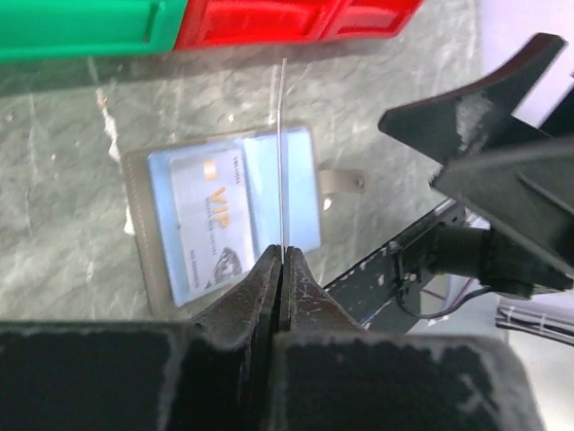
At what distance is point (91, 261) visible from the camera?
0.222 meters

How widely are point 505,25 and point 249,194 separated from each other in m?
0.581

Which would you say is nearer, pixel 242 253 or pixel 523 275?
pixel 242 253

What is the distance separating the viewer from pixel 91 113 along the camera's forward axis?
8.46 inches

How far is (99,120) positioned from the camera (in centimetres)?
21.8

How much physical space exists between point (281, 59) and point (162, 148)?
0.125 meters

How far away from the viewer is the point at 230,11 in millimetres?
217

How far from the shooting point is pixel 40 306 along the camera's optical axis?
8.13 inches

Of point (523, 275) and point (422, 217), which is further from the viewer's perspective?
point (422, 217)

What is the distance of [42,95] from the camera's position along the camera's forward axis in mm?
198

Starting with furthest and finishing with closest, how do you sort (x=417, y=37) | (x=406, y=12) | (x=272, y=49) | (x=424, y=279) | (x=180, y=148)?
(x=424, y=279) → (x=417, y=37) → (x=406, y=12) → (x=272, y=49) → (x=180, y=148)

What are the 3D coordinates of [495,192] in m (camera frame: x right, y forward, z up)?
(0.089, 0.168, 0.010)

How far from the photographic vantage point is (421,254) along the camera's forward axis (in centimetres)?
48.5

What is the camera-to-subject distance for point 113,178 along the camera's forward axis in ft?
0.742

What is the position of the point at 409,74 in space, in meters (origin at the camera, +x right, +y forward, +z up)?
(0.141, 0.453, 0.162)

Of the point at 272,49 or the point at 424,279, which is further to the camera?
the point at 424,279

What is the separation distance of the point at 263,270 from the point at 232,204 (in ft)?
0.513

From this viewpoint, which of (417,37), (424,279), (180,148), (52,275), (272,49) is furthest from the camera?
(424,279)

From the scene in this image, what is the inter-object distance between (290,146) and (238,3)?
123mm

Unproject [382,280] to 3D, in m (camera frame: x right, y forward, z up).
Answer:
(0.104, 0.440, -0.071)

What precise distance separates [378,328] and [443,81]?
32.9 centimetres

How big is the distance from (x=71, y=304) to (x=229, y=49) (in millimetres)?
186

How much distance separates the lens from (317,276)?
0.360 meters
